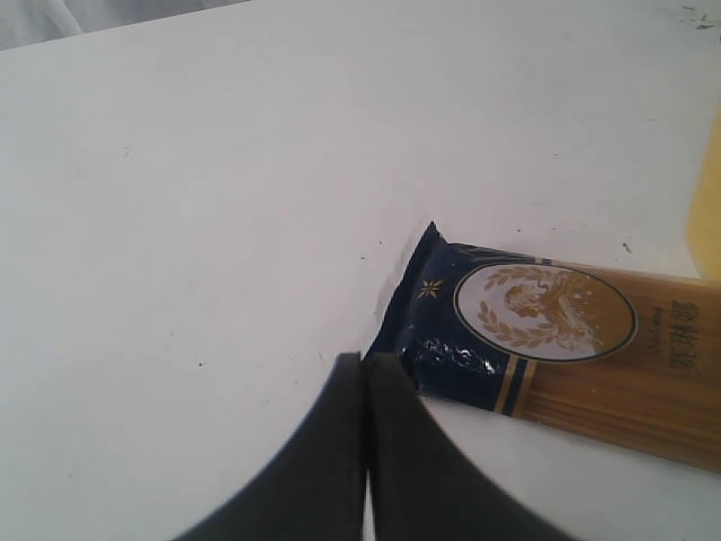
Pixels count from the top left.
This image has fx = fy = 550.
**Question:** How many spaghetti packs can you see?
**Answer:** There is one spaghetti pack.

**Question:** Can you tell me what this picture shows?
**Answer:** A dark gripper points over a white surface, with a navy and brown spaghetti pack lying to the right and part of something yellow at the right edge.

**Question:** Need the closer of the point at (x=354, y=306) and the point at (x=210, y=198) to the camera.
**Answer:** The point at (x=354, y=306) sits closer.

**Question:** Does the spaghetti pack near (x=540, y=337) or the point at (x=275, y=395) sit farther from the camera?
**Answer:** Farther: the point at (x=275, y=395)

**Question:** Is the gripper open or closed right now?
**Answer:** It looks closed.

**Question:** Depth estimate for the point at (x=593, y=196), please. Report lengths in inches.
**Answer:** 12.7 inches, roughly.

